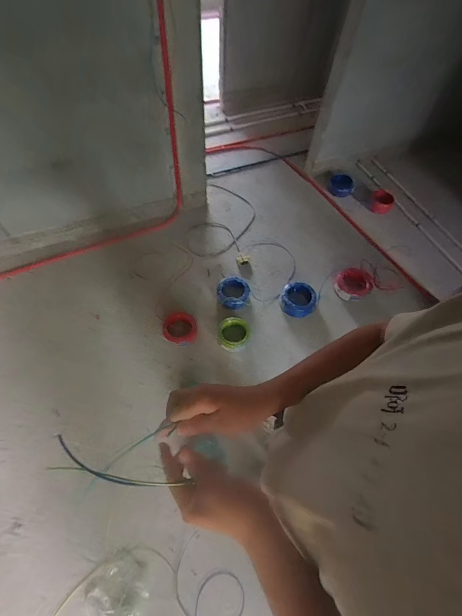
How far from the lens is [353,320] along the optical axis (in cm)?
183.2

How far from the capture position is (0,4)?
1.21m

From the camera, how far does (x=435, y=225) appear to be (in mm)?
2188

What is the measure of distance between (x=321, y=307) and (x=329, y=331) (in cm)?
15.4

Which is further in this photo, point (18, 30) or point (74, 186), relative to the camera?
point (74, 186)

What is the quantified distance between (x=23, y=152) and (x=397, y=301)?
7.414 feet

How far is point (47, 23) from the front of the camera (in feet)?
4.04

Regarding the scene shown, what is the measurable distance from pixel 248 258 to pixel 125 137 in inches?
39.17

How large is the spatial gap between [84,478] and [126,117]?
1806 mm

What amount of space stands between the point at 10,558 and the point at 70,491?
290mm

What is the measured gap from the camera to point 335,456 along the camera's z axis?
0.966 ft

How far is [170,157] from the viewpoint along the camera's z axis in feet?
6.10

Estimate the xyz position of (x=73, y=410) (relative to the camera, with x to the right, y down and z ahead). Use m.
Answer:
(-0.765, 0.496, 1.415)

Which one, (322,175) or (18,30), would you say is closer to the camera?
(18,30)

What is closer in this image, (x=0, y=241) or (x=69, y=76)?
(x=69, y=76)

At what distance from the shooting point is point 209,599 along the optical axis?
114.9 centimetres

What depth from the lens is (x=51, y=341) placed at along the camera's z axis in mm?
1802

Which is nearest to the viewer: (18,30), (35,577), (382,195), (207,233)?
(35,577)

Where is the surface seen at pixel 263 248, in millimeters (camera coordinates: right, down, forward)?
(216, -404, 2038)

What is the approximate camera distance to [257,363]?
5.517 feet

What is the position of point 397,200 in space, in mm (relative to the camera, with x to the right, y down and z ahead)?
(1235, -799, 2278)

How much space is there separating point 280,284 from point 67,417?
1445mm

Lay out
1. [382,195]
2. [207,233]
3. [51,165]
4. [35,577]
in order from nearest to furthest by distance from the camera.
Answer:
[35,577] < [51,165] < [207,233] < [382,195]
